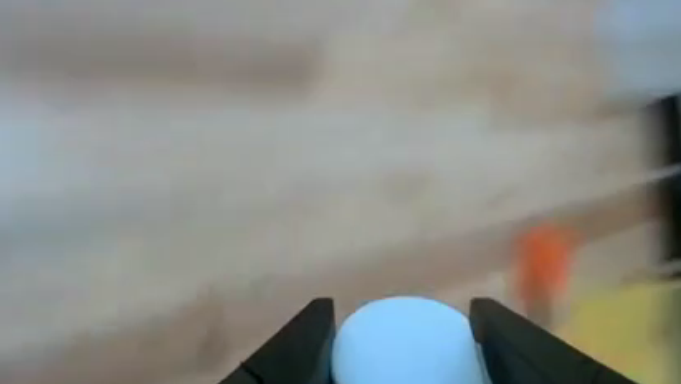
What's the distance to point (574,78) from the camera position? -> 50.3 centimetres
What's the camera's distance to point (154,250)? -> 24.3 centimetres
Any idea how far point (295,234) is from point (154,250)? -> 7.7 centimetres
